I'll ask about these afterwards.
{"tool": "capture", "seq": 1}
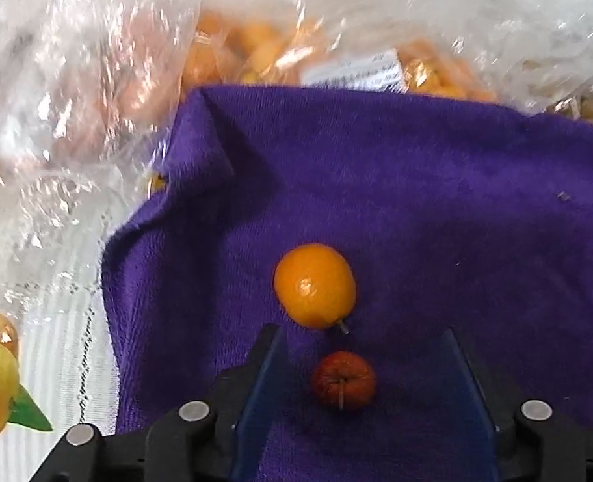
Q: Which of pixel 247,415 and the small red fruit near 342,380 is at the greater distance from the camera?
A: For pixel 247,415 versus the small red fruit near 342,380, the deeper object is the small red fruit near 342,380.
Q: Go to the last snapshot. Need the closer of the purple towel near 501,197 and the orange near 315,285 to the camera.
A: Between the purple towel near 501,197 and the orange near 315,285, the one more in the foreground is the orange.
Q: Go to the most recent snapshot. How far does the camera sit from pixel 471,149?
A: From where the picture was taken, pixel 471,149 is about 20.7 centimeters away.
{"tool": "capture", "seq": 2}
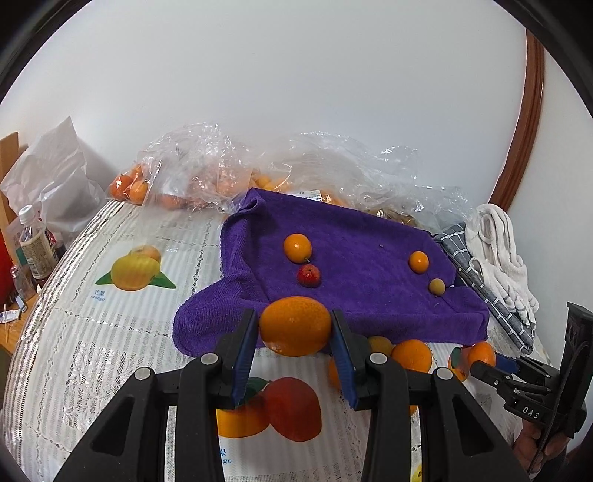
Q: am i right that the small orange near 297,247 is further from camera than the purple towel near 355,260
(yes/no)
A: no
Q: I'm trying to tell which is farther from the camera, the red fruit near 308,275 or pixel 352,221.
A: Comparing pixel 352,221 and the red fruit near 308,275, the more distant object is pixel 352,221.
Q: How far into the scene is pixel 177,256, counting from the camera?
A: From the look of it, pixel 177,256 is 22.3 centimeters from the camera.
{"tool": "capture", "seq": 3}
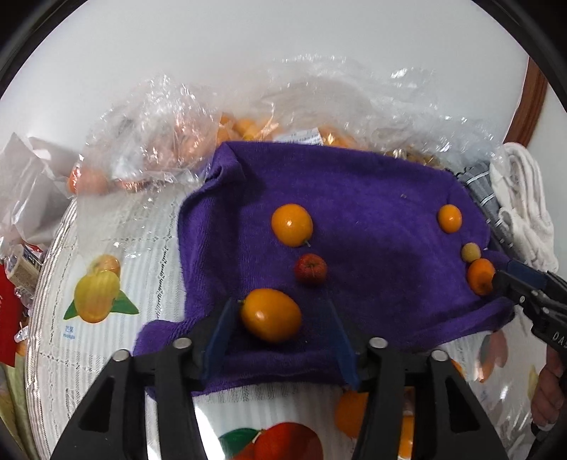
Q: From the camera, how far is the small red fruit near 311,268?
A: The distance between the lens and the small red fruit near 311,268 is 14.5 centimeters.
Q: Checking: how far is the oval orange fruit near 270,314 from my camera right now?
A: The camera sees the oval orange fruit near 270,314 at a depth of 10.6 centimeters.
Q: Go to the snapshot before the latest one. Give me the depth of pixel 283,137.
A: The depth of pixel 283,137 is 36.0 centimeters.
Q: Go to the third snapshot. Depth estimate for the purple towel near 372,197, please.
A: The distance between the camera and the purple towel near 372,197 comes out to 22.5 centimeters.
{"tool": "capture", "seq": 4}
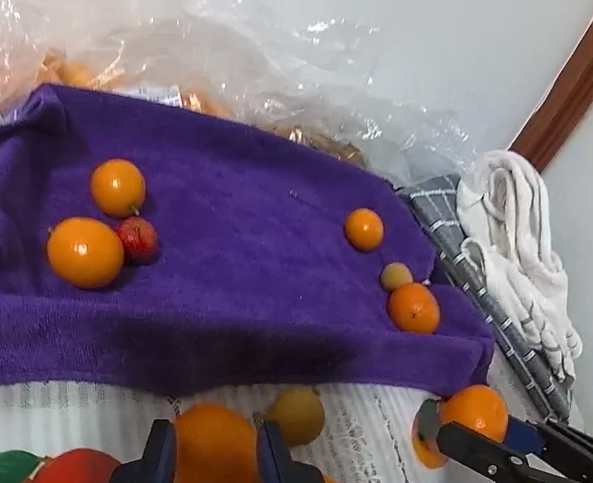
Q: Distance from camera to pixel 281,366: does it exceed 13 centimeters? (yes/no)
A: yes
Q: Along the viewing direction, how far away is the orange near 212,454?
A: Measured from the camera, the orange near 212,454 is 11.3 centimeters away.
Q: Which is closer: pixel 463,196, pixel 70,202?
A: For pixel 463,196 versus pixel 70,202, closer to the camera is pixel 70,202.
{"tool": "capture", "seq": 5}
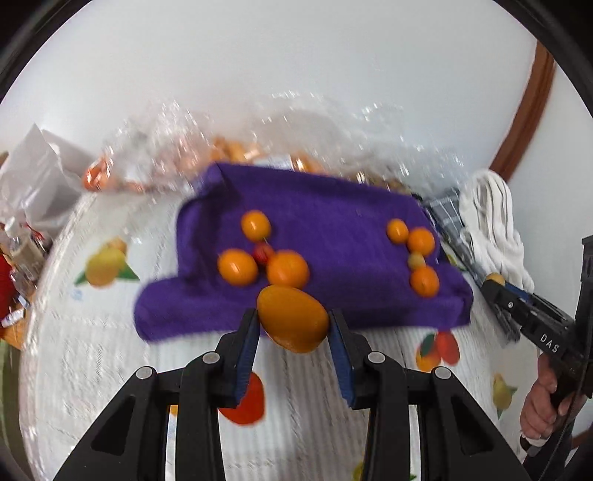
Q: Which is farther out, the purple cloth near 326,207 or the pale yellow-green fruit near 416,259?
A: Of the pair the purple cloth near 326,207 and the pale yellow-green fruit near 416,259, the one farther out is the purple cloth.
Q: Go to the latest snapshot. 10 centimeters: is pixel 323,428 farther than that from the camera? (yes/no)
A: yes
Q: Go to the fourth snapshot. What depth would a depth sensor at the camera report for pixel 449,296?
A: The distance between the camera and pixel 449,296 comes out to 30.9 centimeters.
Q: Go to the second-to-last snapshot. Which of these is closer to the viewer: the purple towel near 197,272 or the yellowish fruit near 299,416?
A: Depth-wise, of the purple towel near 197,272 and the yellowish fruit near 299,416, the nearer is the yellowish fruit.
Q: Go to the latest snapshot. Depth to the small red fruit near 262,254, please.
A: The small red fruit near 262,254 appears at a camera distance of 22.0 centimeters.
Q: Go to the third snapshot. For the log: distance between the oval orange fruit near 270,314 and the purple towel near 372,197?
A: The direct distance between the oval orange fruit near 270,314 and the purple towel near 372,197 works out to 18.4 centimeters.
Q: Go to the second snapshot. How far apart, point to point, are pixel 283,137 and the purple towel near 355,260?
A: Measured in 3D, the distance from pixel 283,137 to the purple towel near 355,260 is 24.4 centimeters.
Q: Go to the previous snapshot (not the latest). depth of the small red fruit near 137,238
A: Along the camera's viewing axis, the small red fruit near 137,238 is 18.0 centimeters out.
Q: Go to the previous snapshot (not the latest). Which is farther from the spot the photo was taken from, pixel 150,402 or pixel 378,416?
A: As for pixel 150,402 and pixel 378,416, the farther away is pixel 378,416.
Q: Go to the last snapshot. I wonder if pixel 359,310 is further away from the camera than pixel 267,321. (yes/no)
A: yes
